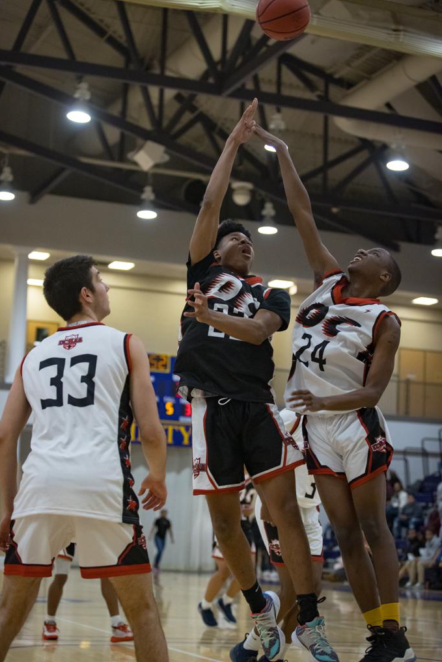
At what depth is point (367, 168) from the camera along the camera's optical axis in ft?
83.9

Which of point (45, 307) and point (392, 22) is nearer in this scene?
point (392, 22)

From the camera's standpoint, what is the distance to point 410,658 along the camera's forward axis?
163 inches

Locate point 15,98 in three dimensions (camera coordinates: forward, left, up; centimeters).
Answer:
(2313, 558, 632)

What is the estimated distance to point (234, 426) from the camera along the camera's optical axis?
441 centimetres

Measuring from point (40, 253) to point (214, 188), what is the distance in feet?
65.8

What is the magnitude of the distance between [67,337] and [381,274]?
194 cm

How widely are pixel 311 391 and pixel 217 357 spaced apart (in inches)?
21.2

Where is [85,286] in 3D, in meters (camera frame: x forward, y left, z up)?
(3.85, 0.61, 0.20)

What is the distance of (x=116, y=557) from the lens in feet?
10.9

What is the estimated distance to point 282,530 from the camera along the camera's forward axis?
167 inches

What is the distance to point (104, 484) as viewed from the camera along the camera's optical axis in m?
3.37

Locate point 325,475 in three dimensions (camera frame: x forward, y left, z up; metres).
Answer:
(4.37, -0.53, -0.74)

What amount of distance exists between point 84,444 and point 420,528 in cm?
1658

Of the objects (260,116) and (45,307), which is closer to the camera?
(260,116)

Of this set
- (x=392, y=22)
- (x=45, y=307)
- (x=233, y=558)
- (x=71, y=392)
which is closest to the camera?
(x=71, y=392)

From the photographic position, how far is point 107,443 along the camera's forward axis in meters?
3.47

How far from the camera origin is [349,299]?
4.71 m

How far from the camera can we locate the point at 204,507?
23809mm

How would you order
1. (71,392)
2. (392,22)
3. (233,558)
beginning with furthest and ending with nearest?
(392,22)
(233,558)
(71,392)

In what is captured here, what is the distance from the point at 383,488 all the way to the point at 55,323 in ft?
71.4

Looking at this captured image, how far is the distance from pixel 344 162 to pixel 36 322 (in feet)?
33.7

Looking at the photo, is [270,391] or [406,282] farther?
[406,282]
